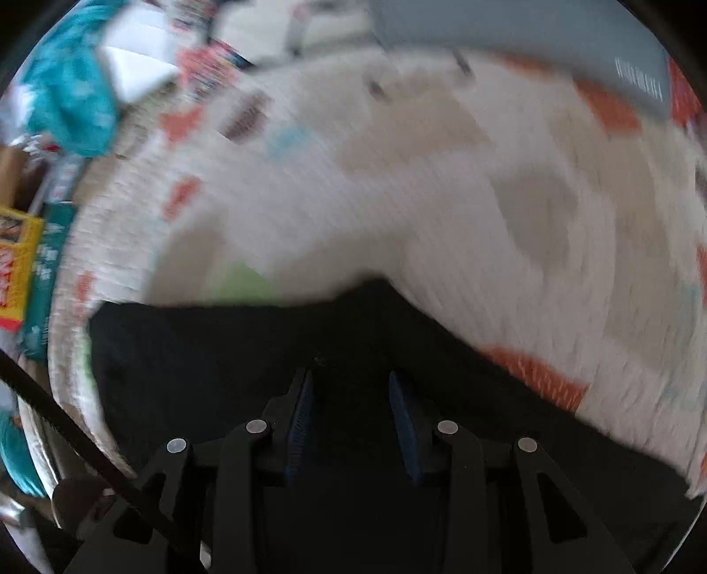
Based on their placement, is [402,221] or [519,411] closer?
[519,411]

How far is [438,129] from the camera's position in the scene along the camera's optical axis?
0.161 meters

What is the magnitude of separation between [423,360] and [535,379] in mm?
61

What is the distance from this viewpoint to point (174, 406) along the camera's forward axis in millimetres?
155

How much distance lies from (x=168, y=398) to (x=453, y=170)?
0.252m

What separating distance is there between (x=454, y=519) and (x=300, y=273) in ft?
0.507

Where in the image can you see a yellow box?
(13, 274)

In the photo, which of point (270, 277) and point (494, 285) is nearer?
point (494, 285)

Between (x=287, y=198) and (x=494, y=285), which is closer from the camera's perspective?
(x=494, y=285)

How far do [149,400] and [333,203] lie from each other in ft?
0.677

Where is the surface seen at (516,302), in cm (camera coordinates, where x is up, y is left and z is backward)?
(0.1, -8.6, -12.1)

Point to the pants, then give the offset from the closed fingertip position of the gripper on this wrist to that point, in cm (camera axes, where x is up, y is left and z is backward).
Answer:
(221, 353), offset (0.5, 8.1, -2.5)

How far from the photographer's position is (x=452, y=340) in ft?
0.414

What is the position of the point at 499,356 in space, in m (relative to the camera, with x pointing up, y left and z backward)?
(-0.026, -0.074, -0.118)

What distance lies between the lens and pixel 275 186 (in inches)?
8.06

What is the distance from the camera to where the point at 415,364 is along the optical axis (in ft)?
0.413

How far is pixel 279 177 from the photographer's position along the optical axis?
20.7 centimetres

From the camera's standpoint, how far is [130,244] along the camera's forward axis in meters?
0.273

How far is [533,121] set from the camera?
0.452ft
